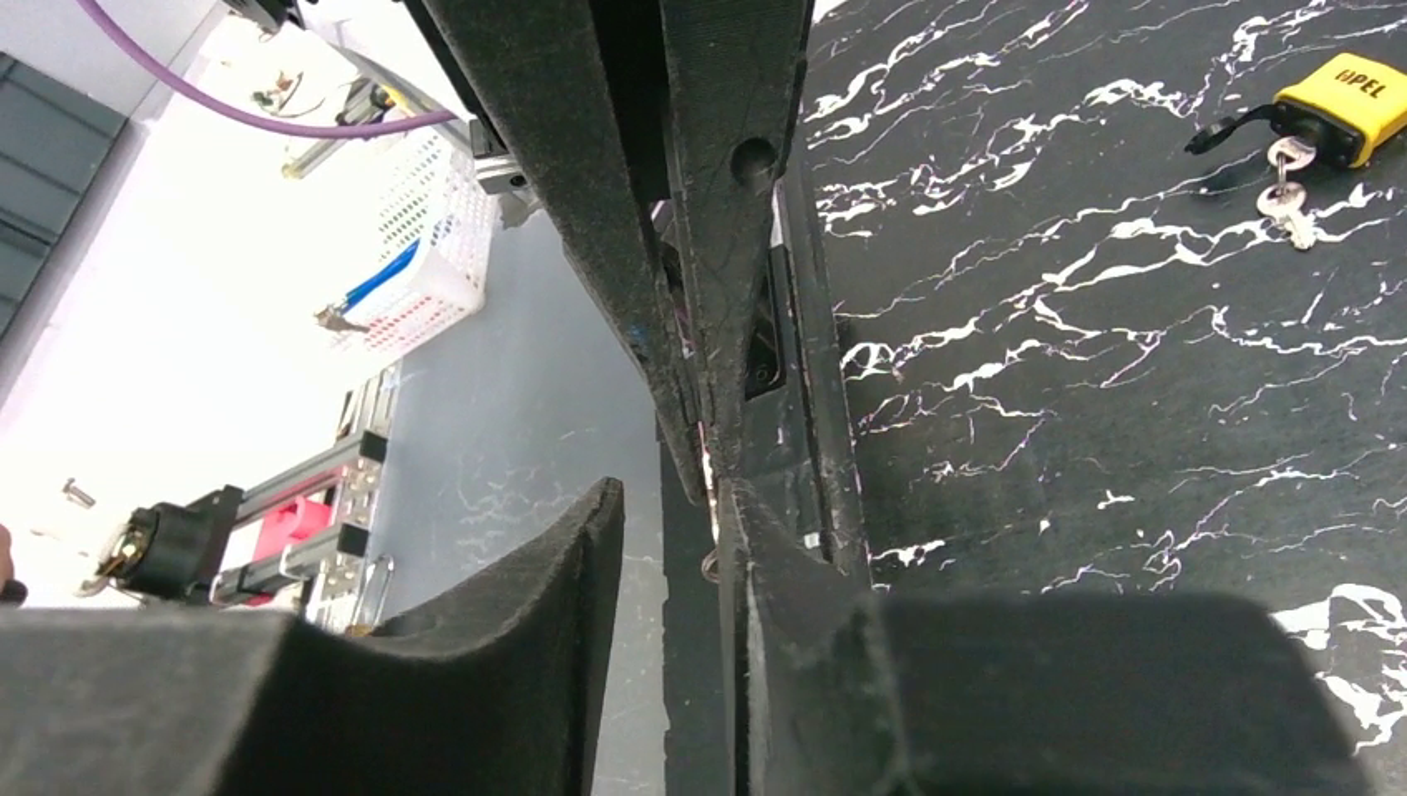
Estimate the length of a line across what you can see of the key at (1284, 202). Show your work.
Real size ≈ 3.1 cm
Edge pixels: (1269, 187), (1313, 231)
Size in pixels = √((1313 - 1269)² + (231 - 187)²) = 62 px
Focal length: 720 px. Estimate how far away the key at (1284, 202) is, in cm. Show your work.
Depth = focal length × real size / size in pixels = 720 × 3.1 / 62 = 36.0 cm
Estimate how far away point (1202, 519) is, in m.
0.329
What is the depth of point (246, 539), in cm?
88.1
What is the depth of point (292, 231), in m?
1.225
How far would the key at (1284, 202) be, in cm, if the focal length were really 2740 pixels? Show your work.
Depth = focal length × real size / size in pixels = 2740 × 3.1 / 62 = 137.0 cm
